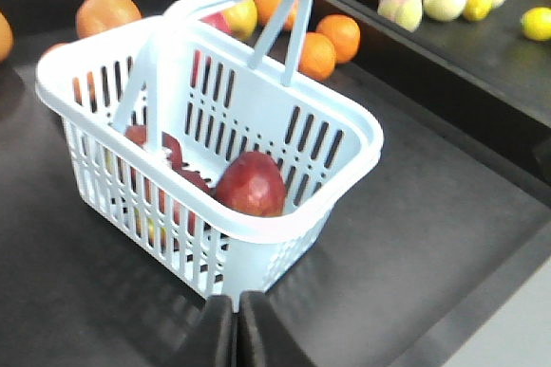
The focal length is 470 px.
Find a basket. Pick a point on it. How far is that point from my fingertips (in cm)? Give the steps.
Where the fingertips would meet: pixel (238, 327), depth ≈ 12.0 cm
Basket: pixel (210, 82), depth ≈ 50.8 cm
Ahead = object depth − fingertip depth = 50.8 − 12.0 = 38.8 cm
Right of the fingertips ≈ -2.9 cm
Down from the fingertips ≈ -16.8 cm
Distance = √(ahead² + right² + down²) = √(38.8² + (-2.9)² + (-16.8)²) = 42.4 cm
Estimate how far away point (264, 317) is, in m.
0.10
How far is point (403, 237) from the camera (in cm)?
53.2
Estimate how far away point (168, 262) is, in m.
0.43
